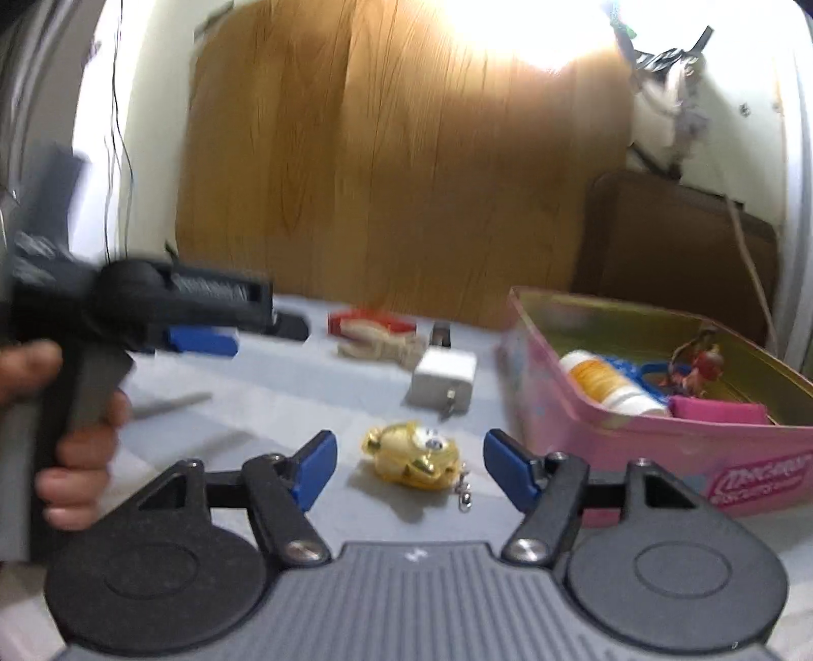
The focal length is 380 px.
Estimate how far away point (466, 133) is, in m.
0.45
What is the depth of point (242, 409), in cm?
25.6
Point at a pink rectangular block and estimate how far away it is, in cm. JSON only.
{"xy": [717, 411], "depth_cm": 20.4}
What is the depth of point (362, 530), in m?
0.17
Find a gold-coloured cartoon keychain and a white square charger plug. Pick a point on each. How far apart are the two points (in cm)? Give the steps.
Gold-coloured cartoon keychain: pixel (414, 455), depth: about 19.1 cm
White square charger plug: pixel (443, 382), depth: about 28.5 cm
Offset across the image: about 3.8 cm
Depth offset = 28.5 - 19.1 = 9.4 cm
Straight-line distance = sqrt(offset across the image^2 + depth offset^2) = sqrt(3.8^2 + 9.4^2) = 10.1 cm
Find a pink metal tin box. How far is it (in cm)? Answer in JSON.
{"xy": [661, 448], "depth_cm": 15.6}
